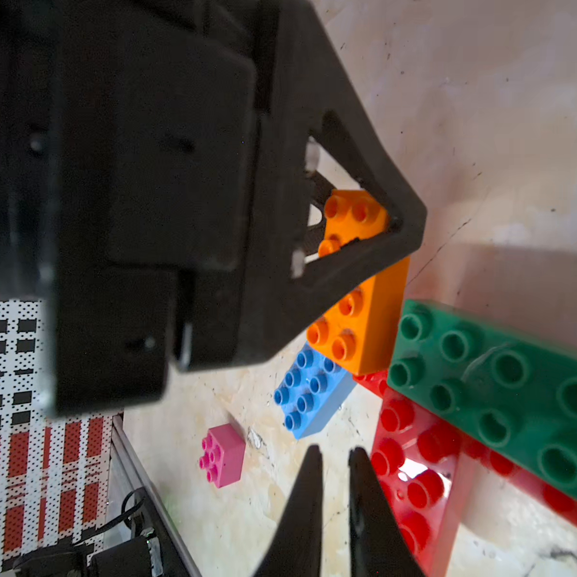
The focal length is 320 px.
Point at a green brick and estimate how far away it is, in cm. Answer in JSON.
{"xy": [512, 399], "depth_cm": 8.8}
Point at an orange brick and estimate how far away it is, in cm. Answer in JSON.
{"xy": [367, 320], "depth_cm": 12.2}
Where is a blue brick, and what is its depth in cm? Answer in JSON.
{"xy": [313, 395], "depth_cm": 18.0}
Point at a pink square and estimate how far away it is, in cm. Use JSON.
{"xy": [225, 462], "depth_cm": 25.5}
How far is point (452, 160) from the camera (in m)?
0.15
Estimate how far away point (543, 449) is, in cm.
7.9
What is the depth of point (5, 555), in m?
0.53
